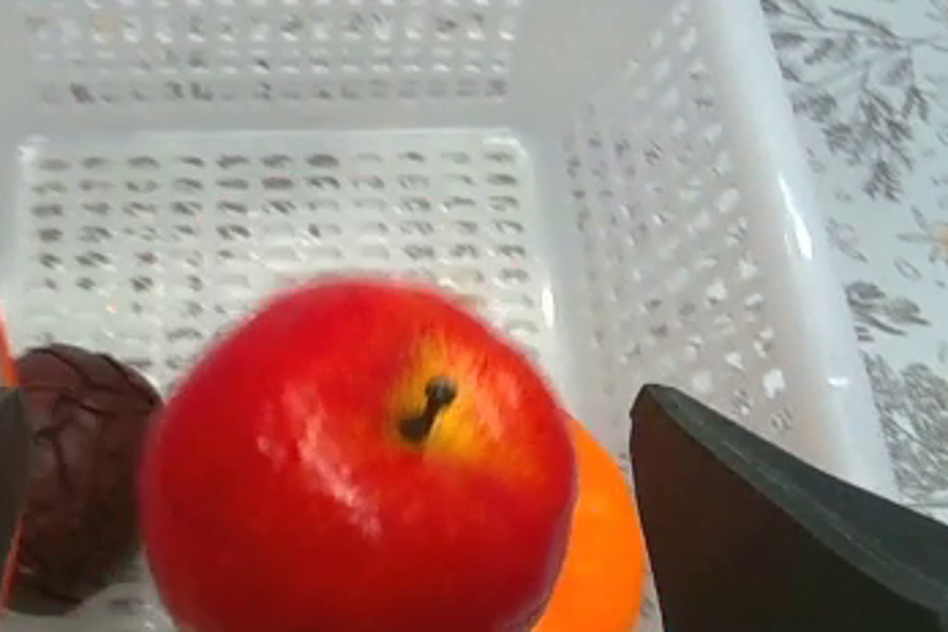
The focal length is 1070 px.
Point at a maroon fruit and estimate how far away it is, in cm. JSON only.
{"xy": [91, 404], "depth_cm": 27.7}
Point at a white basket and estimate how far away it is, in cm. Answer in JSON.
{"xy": [200, 69], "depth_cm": 36.3}
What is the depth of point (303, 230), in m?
0.37
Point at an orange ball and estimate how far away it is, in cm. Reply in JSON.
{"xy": [587, 622], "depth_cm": 25.2}
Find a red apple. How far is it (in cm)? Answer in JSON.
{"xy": [363, 469], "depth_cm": 15.5}
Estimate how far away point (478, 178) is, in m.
0.38
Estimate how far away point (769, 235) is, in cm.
26.4
